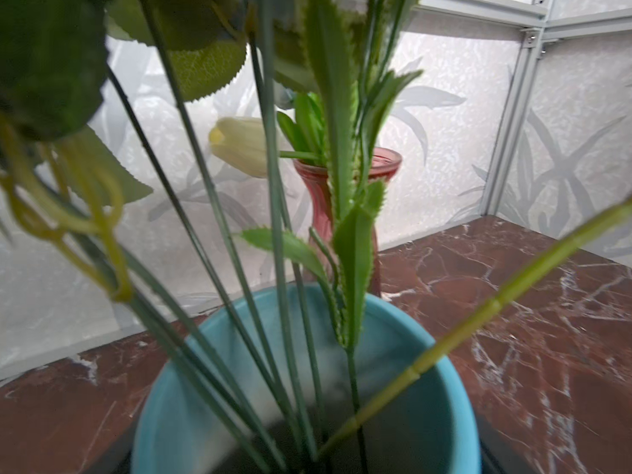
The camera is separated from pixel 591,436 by 27.1 cm.
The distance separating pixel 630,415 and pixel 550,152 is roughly 52.3 cm.
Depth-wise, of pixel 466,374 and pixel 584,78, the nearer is pixel 466,374.
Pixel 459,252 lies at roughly 55.3 cm from the camera.
